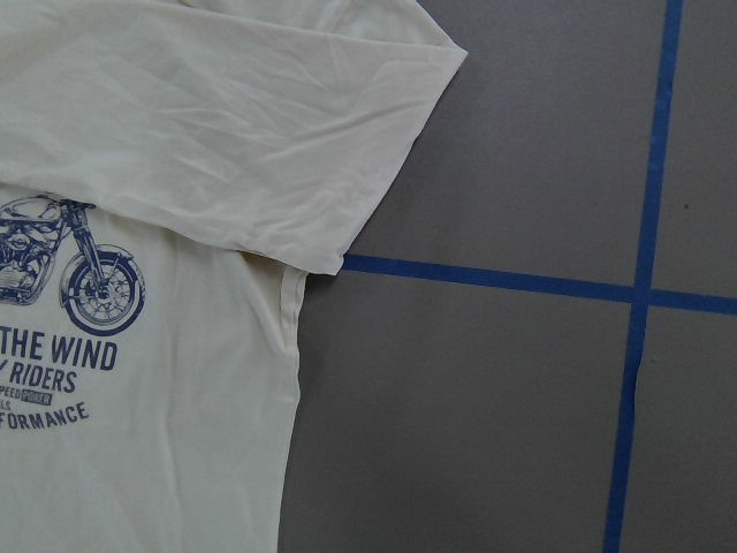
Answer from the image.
Operator: the depth at pixel (705, 334)? Round it.
Robot: 32 cm
Operator: What depth would a depth sensor at the camera report for pixel (217, 425)? Round it.
Robot: 32 cm
Operator: How far are pixel (182, 298) and pixel (705, 334) from each other? Round it.
Robot: 31 cm
Operator: Say how far pixel (39, 244) is from pixel (217, 425). Round it.
Robot: 15 cm
Operator: From the camera, how far is pixel (247, 445)? Round it.
Robot: 32 cm
Operator: Depth estimate for pixel (92, 24), please. Round it.
Robot: 33 cm
Operator: Give an estimate of the distance between pixel (173, 442) and pixel (247, 445). Round it.
Robot: 4 cm
